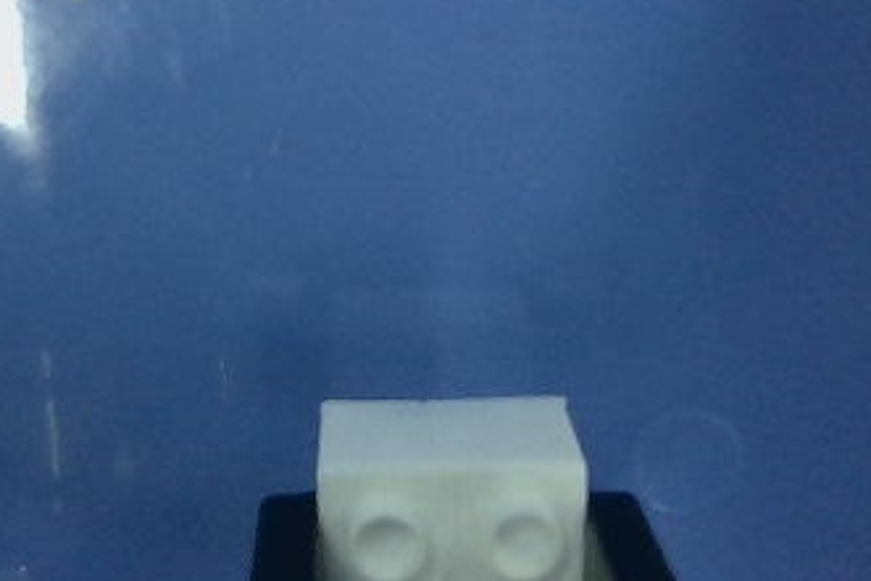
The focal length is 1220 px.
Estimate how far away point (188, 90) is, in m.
0.170
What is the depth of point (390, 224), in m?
0.173
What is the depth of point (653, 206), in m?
0.172
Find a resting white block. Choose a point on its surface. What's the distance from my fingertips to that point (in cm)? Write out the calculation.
Where the fingertips would meet: pixel (446, 571), depth: about 16.0 cm
Resting white block: pixel (446, 498), depth: about 14.3 cm
Forward = object depth - fingertip depth = 14.3 - 16.0 = -1.7 cm
Right of the fingertips: about -0.1 cm
Down from the fingertips: about -1.5 cm
Total distance = sqrt(forward^2 + right^2 + down^2) = sqrt((-1.7)^2 + (-0.1)^2 + (-1.5)^2) = 2.3 cm
